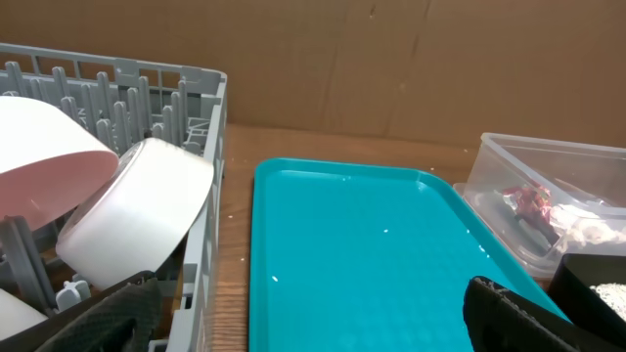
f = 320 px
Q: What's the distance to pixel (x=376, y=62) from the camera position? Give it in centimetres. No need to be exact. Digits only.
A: 57
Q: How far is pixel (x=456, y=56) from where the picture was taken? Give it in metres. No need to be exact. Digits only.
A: 0.59
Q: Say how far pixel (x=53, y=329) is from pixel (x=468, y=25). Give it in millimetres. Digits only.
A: 669
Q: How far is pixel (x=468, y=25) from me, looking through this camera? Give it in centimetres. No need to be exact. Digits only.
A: 56
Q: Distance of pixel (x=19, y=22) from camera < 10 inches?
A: No.
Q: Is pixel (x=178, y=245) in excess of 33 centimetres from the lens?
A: No.
